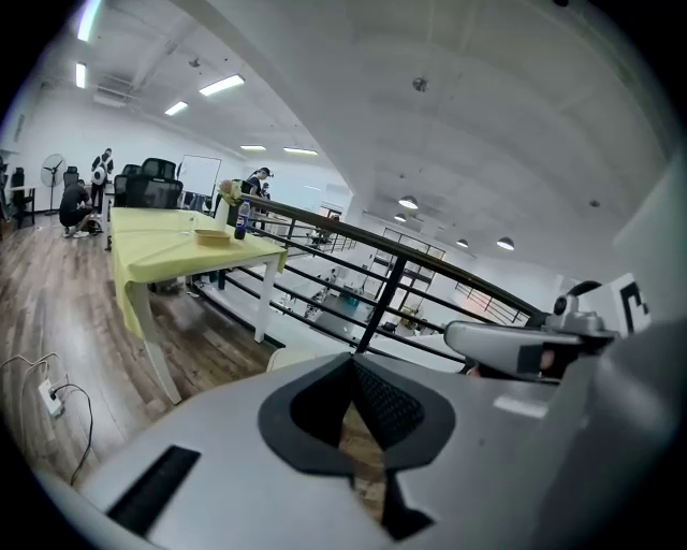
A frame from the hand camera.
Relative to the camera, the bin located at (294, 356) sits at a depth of 0.69 metres.
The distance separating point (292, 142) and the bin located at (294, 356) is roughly 5.78 metres.
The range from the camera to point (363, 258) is 7.34 metres.
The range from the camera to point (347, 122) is 1.87 metres.
